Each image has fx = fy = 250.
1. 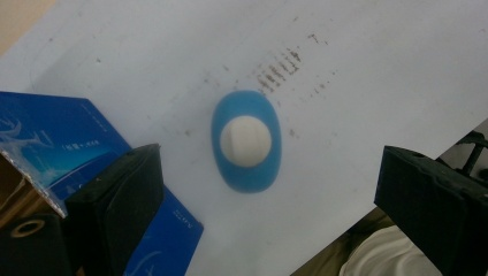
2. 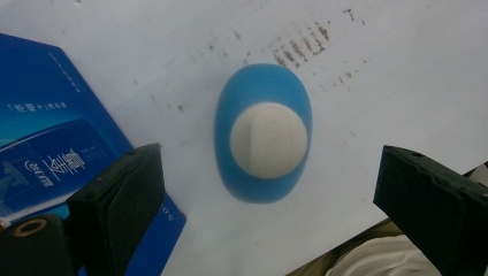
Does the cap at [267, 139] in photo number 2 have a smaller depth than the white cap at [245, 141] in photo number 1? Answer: yes
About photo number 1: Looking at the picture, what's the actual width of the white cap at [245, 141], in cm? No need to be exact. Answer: 3 cm
